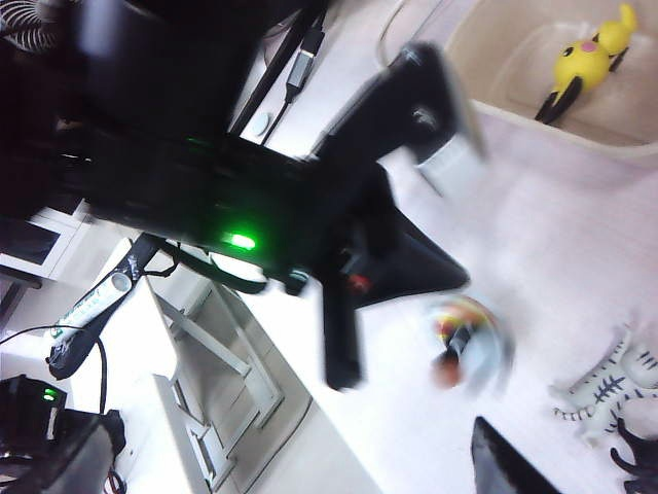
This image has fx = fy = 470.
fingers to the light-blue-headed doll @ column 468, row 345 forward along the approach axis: 16 cm
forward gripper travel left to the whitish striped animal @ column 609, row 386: 11 cm
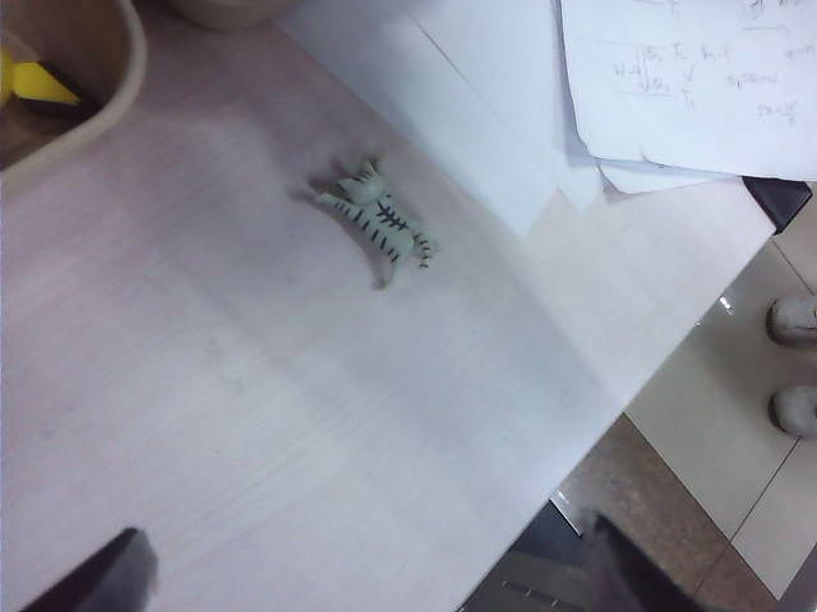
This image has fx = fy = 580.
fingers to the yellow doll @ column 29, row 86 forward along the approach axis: 17 cm
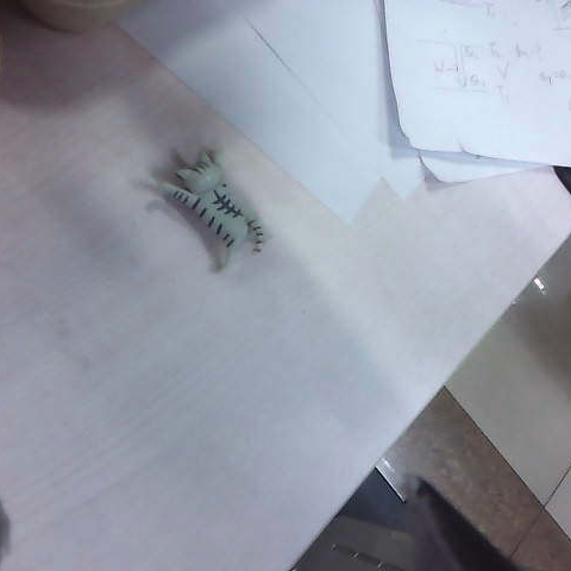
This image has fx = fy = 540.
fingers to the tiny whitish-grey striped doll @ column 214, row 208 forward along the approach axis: 18 cm
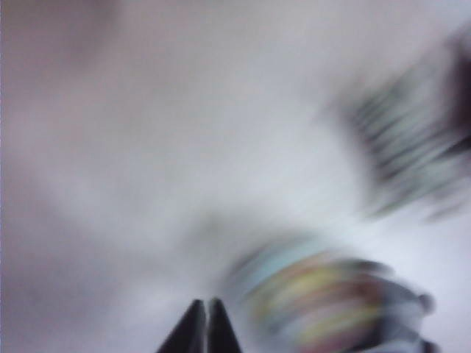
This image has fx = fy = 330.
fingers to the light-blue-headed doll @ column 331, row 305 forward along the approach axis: 2 cm
